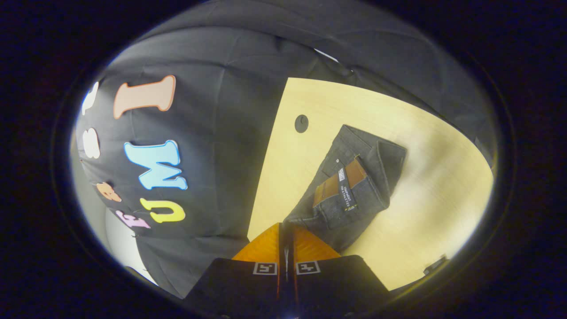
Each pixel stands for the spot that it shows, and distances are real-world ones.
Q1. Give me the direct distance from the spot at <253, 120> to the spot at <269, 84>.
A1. around 189 mm

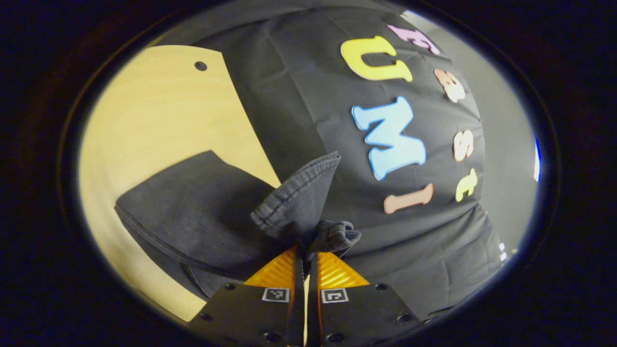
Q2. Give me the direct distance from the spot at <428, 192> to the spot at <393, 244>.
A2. around 358 mm

